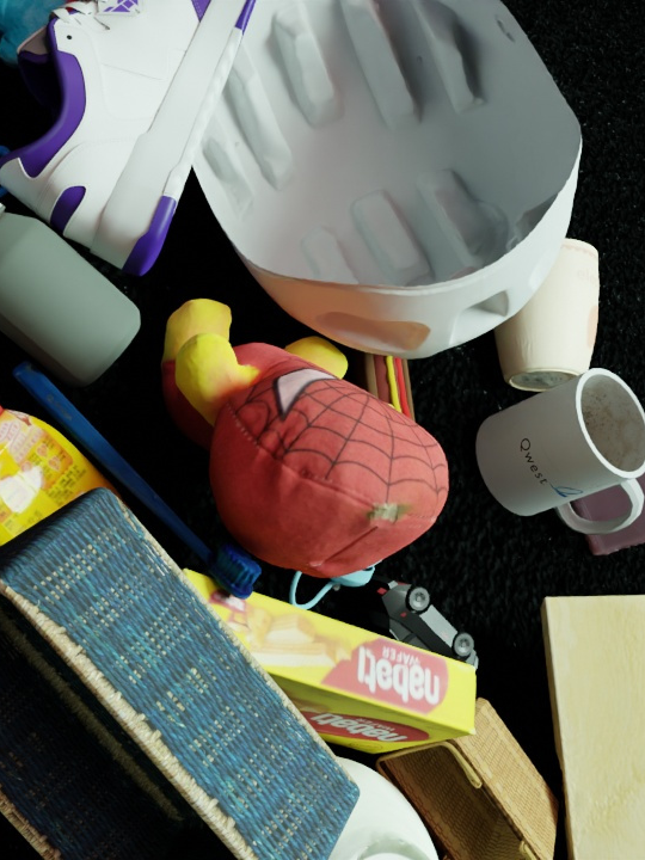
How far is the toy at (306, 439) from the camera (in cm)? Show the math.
Opposite edges: (167, 321), (414, 540)
Real size ≈ 18.0 cm
Apparent size = √((414 − 167)² + (540 − 321)²) = 330 px
Focal length ≈ 1100 px
Depth = focal length × real size ÷ apparent size = 1100 × 18.0 ÷ 330 = 60.0 cm
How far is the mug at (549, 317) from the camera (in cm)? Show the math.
Opposite edges: (599, 258), (504, 379)
Real size ≈ 12.3 cm
Apparent size = √((599 − 504)² + (379 − 258)²) = 154 px
Depth = focal length × real size ÷ apparent size = 1100 × 12.3 ÷ 154 = 87.9 cm
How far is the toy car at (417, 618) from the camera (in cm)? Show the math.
Opposite edges: (370, 586), (478, 667)
Real size ≈ 8.6 cm
Apparent size = √((478 − 370)² + (667 − 586)²) = 135 px
Depth = focal length × real size ÷ apparent size = 1100 × 8.6 ÷ 135 = 70.1 cm
